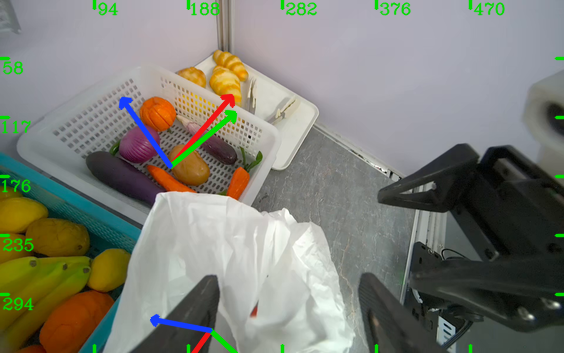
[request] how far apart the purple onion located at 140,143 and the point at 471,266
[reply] Measured in 3D, the distance from the purple onion located at 140,143 to the point at 471,266 is 47.7 centimetres.
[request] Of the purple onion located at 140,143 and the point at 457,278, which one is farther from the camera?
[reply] Ranking the point at 457,278 and the purple onion located at 140,143 by depth, the farther comes out as the purple onion located at 140,143.
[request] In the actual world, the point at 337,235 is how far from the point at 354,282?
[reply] Measured in 3D, the distance from the point at 337,235 to the point at 354,282 is 9.3 centimetres.
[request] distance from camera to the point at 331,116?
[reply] Along the camera's viewing axis, the point at 331,116 is 63.1 centimetres out.
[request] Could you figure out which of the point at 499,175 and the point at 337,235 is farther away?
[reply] Of the point at 499,175 and the point at 337,235, the more remote from the camera is the point at 337,235.
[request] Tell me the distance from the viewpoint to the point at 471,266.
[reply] Relative to the camera, the point at 471,266 sits at a depth of 11.9 centimetres.
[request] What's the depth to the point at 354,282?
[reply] The distance between the lens and the point at 354,282 is 41.4 centimetres.
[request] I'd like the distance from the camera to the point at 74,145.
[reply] The point at 74,145 sits 35.4 centimetres from the camera.
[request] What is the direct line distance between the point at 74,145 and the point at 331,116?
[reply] In the real scene, the point at 74,145 and the point at 331,116 are separated by 60.6 centimetres, point to point.
